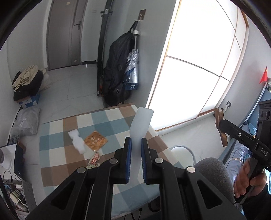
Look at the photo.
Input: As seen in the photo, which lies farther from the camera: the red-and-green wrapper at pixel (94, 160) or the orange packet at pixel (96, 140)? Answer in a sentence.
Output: The orange packet is further away.
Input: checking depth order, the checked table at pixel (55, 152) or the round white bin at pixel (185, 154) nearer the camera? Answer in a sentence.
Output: It's the checked table.
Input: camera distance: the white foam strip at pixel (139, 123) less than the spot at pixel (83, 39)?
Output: yes
